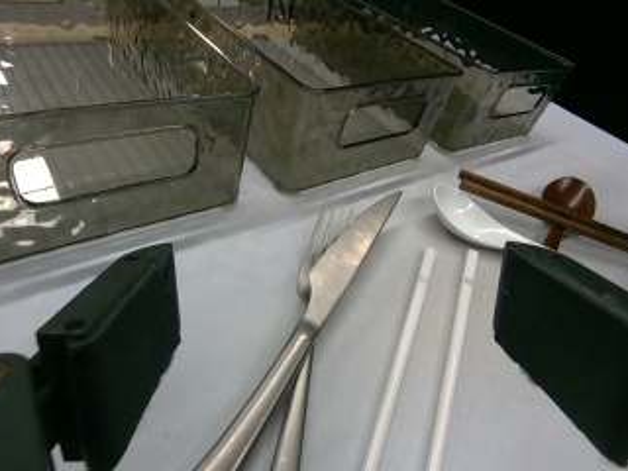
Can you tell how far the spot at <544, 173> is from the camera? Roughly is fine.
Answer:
41 centimeters
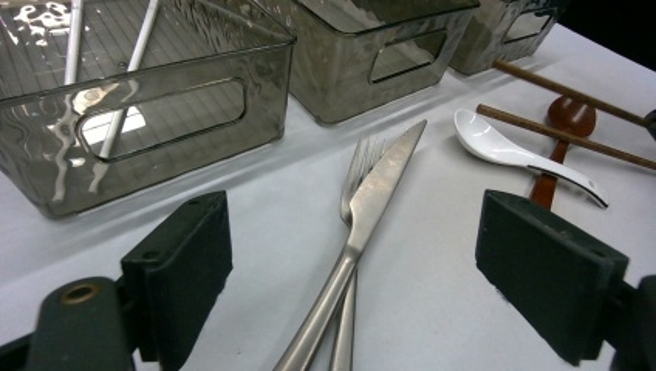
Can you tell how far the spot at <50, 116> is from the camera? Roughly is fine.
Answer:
14 centimeters
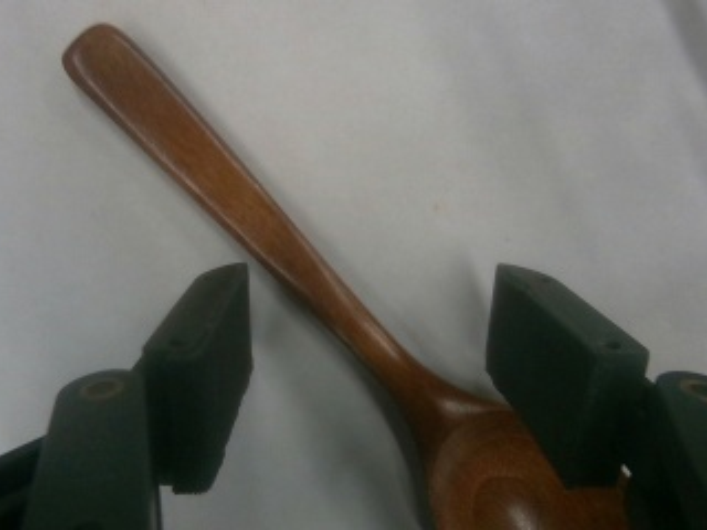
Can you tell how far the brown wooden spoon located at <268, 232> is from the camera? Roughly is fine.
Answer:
11 centimeters
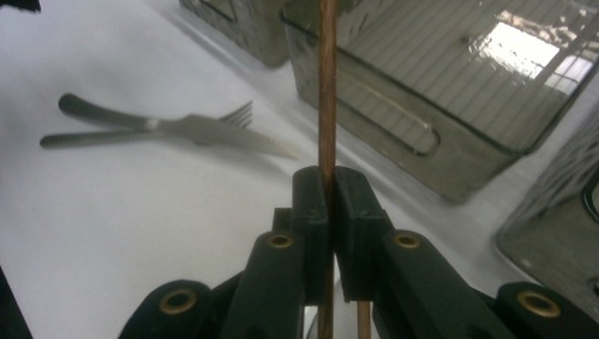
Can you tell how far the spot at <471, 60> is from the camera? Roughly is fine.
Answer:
25 centimeters
